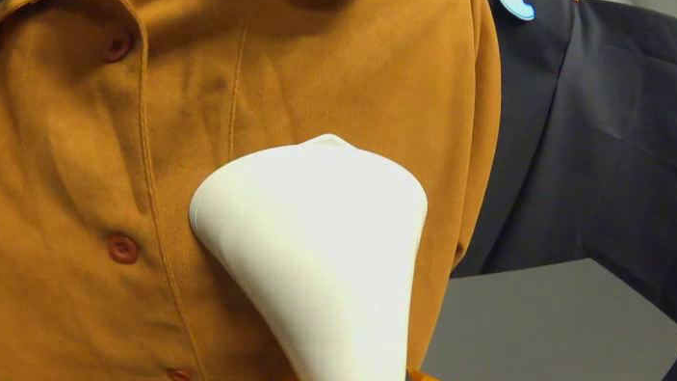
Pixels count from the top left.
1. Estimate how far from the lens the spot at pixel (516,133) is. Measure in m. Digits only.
0.829
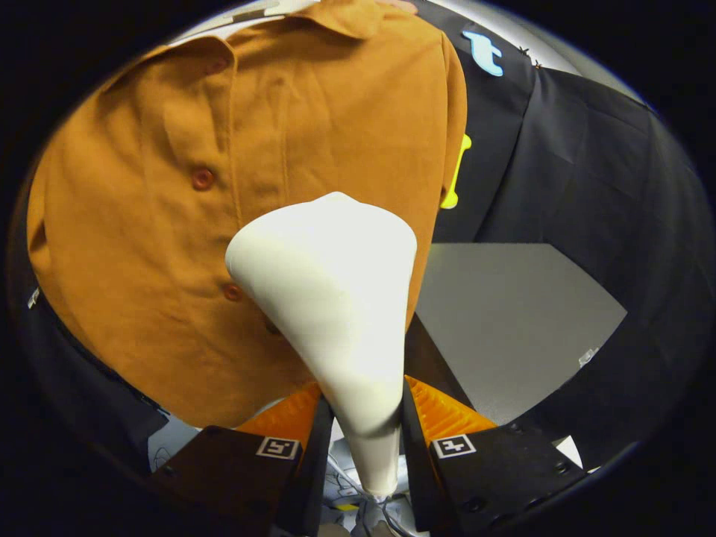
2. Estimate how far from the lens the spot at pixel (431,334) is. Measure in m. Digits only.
0.249
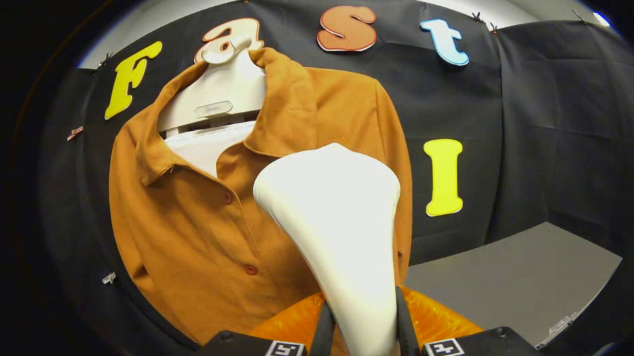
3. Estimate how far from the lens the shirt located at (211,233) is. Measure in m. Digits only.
0.221
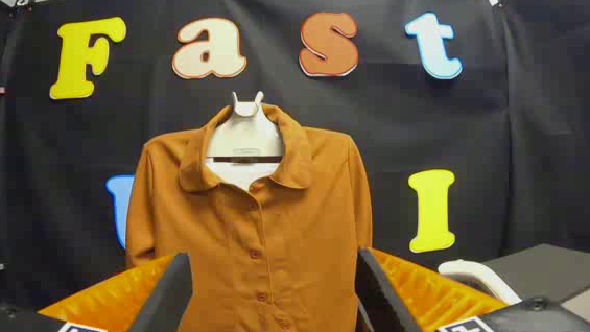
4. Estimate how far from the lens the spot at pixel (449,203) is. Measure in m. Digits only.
1.121
